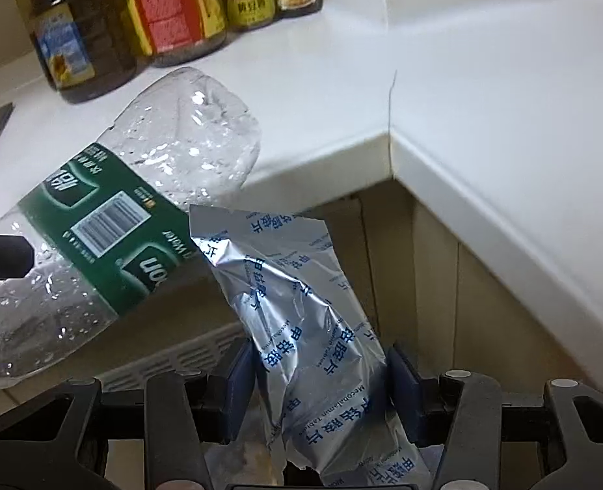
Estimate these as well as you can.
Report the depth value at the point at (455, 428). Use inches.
2.9 inches.
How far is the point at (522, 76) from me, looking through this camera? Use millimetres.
Looks like 291 millimetres.
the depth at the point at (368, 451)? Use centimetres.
Maybe 11.9 centimetres.
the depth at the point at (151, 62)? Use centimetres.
Looks like 53.7 centimetres.
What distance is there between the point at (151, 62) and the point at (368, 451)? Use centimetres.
Roughly 53.8 centimetres in a straight line.
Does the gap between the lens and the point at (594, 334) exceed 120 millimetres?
yes
